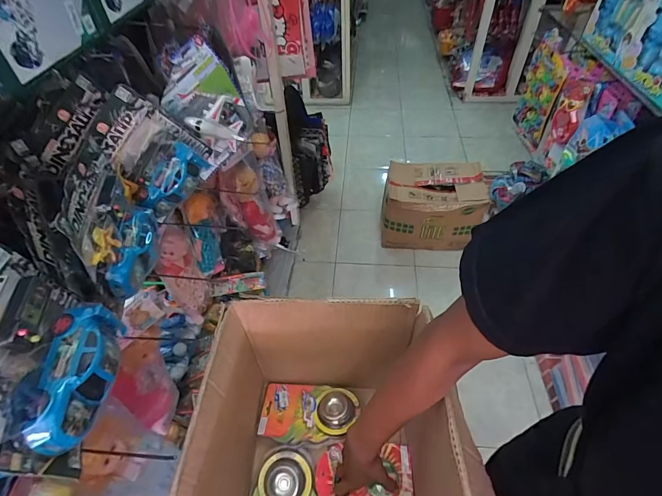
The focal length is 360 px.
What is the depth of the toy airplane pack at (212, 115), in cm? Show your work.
Edge pixels: (174, 51), (236, 163)
Real span ~ 27.5 cm
Span in pixels = sqrt((236 - 174)**2 + (163 - 51)**2) = 128 px
Depth = focal length * real span / span in pixels = 360 * 27.5 / 128 = 77.3 cm
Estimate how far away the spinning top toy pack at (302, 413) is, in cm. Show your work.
Edge pixels: (261, 410), (357, 416)
Real span ~ 18.1 cm
Span in pixels = sqrt((357 - 261)**2 + (416 - 410)**2) = 96 px
Depth = focal length * real span / span in pixels = 360 * 18.1 / 96 = 67.9 cm
